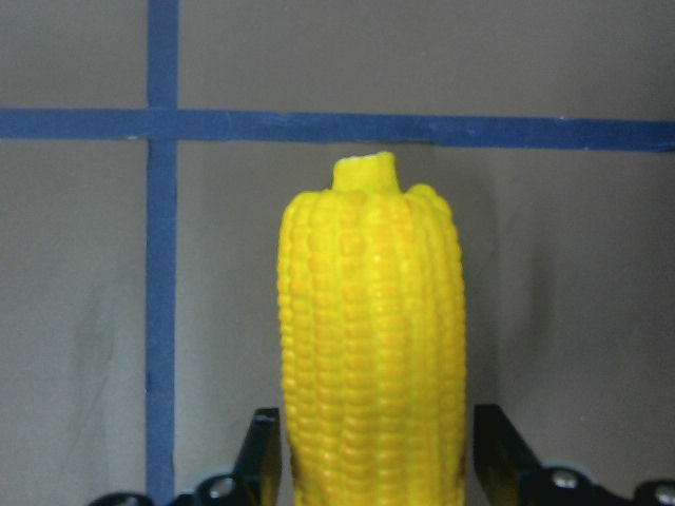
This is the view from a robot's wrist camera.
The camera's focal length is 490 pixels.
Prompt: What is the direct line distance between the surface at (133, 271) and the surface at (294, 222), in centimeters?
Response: 6.8 cm

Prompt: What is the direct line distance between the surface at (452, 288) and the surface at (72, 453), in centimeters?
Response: 14.3 cm

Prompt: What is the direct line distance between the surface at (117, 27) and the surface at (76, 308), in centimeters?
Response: 9.3 cm

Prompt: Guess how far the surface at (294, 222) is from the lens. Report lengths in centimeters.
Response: 12.8 cm

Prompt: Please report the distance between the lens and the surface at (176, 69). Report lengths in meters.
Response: 0.158 m

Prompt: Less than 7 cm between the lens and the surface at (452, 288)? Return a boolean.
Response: False

